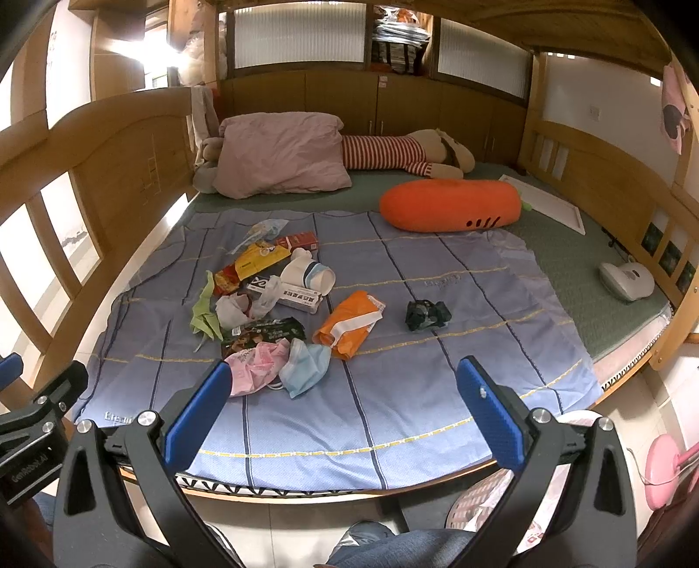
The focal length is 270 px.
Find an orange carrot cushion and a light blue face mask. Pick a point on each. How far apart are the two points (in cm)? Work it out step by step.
Orange carrot cushion: pixel (449, 206), depth ≈ 63.8 cm
Light blue face mask: pixel (306, 367), depth ≈ 35.1 cm
Offset in the image plane ≈ 44.9 cm
Depth offset = 63.8 - 35.1 = 28.7 cm
Straight-line distance = sqrt(offset in the image plane^2 + depth offset^2) = sqrt(44.9^2 + 28.7^2) = 53.3 cm
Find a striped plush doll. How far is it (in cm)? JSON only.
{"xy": [406, 153], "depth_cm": 106.8}
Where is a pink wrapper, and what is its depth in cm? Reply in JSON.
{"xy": [254, 367], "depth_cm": 32.3}
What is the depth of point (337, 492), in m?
0.261
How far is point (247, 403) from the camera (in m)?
0.336
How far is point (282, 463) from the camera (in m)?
0.278
